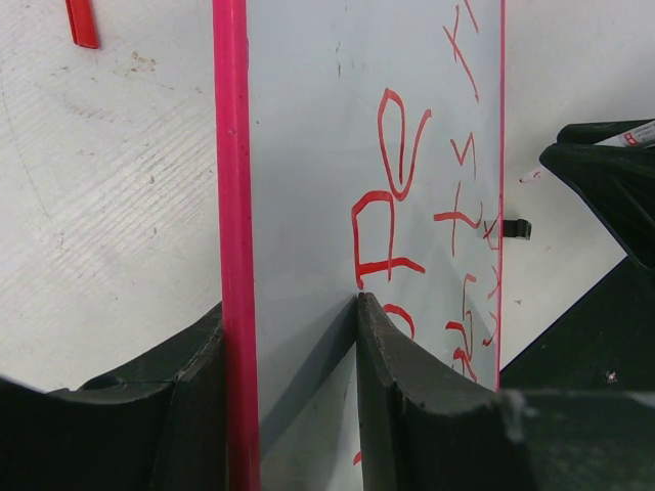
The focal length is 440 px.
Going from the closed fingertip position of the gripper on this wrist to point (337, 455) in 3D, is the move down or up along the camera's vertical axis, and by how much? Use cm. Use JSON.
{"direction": "down", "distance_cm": 4.7}

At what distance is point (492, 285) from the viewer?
12.56 inches

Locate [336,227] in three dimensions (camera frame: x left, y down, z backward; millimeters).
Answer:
(-3, -5, -136)

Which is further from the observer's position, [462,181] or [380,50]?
[462,181]

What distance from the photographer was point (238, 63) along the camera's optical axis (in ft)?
0.33

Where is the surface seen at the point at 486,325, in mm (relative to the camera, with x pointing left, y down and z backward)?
(-110, 55, -306)

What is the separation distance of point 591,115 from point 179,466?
400 mm

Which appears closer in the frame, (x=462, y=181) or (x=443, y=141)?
(x=443, y=141)

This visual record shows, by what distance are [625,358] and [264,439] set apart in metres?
0.41

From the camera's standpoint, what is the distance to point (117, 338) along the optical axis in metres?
0.29

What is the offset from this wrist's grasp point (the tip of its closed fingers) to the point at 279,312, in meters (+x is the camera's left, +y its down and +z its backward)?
(0.003, -0.002, 0.037)

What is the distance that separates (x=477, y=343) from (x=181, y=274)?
201 millimetres

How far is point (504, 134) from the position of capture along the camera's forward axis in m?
0.33

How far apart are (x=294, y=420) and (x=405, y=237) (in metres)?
0.09

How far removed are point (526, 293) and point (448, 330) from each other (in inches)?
6.48

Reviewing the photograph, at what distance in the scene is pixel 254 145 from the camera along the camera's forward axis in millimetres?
104

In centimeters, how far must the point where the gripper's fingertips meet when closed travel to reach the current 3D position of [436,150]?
10.7

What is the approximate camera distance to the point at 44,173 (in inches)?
10.76

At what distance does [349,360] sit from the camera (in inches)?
5.67

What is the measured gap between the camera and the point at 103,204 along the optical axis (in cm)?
28.3

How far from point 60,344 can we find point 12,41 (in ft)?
0.63

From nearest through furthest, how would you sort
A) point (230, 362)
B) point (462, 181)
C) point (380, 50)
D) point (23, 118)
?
point (230, 362)
point (380, 50)
point (462, 181)
point (23, 118)

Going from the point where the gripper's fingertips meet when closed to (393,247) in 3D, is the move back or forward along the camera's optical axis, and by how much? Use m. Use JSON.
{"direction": "forward", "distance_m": 0.023}

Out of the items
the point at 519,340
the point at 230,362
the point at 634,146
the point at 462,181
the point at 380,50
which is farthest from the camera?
the point at 519,340

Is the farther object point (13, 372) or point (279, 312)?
point (13, 372)

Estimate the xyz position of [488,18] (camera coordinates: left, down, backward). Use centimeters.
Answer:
(-10.4, -14.6, -28.7)

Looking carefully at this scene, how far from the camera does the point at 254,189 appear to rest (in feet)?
0.34
